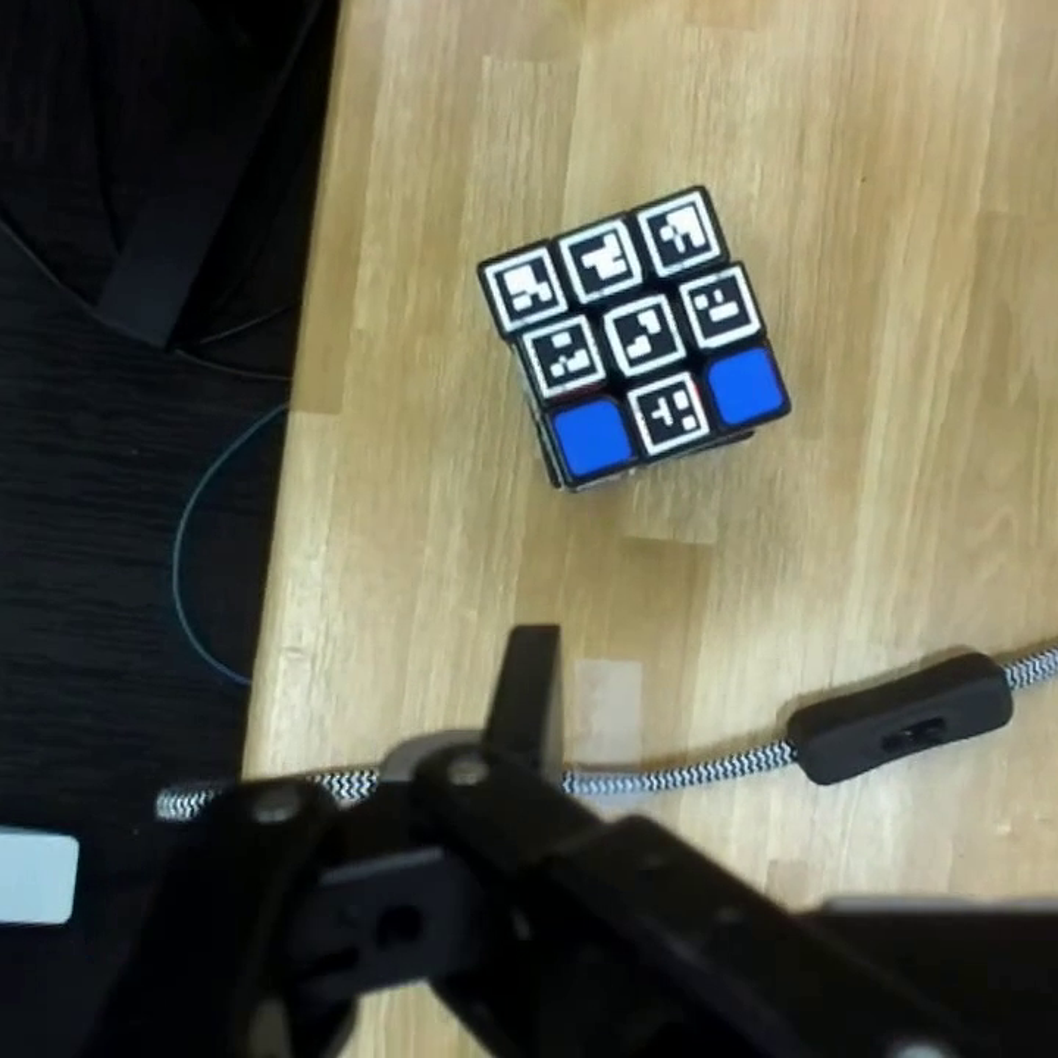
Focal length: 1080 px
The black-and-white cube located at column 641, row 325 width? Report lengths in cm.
1.6cm
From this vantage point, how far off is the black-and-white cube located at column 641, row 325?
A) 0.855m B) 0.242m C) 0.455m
B
